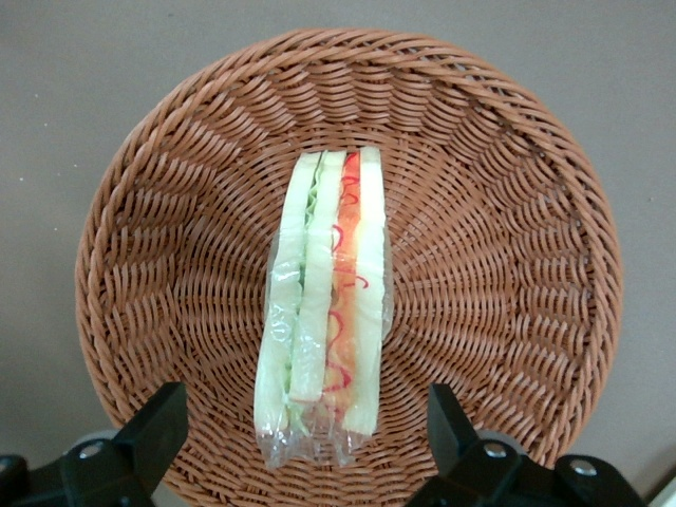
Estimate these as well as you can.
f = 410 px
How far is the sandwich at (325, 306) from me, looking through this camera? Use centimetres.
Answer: approx. 16.6 cm
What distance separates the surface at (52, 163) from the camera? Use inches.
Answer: approx. 10.2 in
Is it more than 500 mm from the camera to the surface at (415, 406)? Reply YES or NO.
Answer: NO
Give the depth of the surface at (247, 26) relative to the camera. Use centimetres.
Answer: approx. 24.6 cm
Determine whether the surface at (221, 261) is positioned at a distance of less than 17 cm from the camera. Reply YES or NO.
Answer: NO
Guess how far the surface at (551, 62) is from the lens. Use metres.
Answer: approx. 0.252 m
